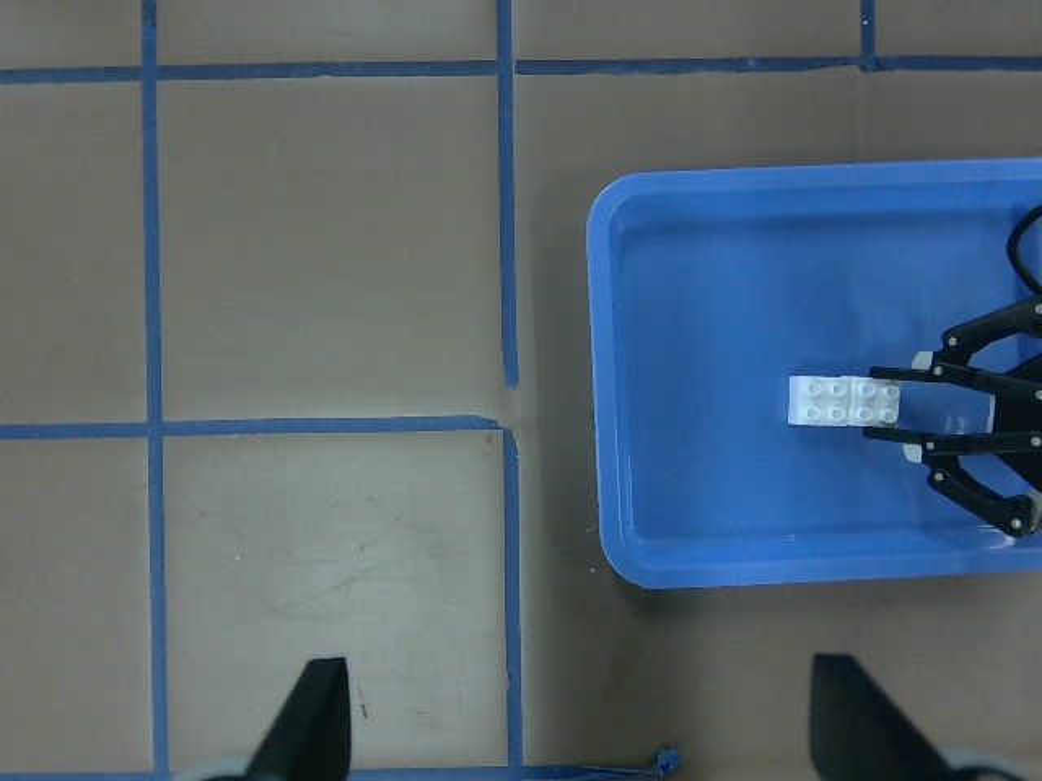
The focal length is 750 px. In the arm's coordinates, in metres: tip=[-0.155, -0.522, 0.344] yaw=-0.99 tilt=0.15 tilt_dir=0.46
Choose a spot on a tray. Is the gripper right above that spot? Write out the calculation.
Tray: at (739, 280)
Going straight down, the gripper lands at: (539, 496)
Error right in the picture ~ 0.138 m
Error up in the picture ~ 0.145 m
Picture right, in the arm's axes = (cos(yaw), sin(yaw)) = (cos(-0.99), sin(-0.99)) = (0.549, -0.836)
Picture up, in the arm's axes = (-sin(yaw), cos(yaw)) = (0.836, 0.549)
Move = error right * picture right + error up * picture up = 0.138 * (0.549, -0.836) + 0.145 * (0.836, 0.549) = (0.197, -0.036) m
Goal = tip + move = (-0.155, -0.522) + (0.197, -0.036) = (0.042, -0.558) m
Length of the move = sqrt(0.197**2 + (-0.036)**2) = 0.200 m
Lined up (within 0.02 m)? 0.200 >= 0.02, so no
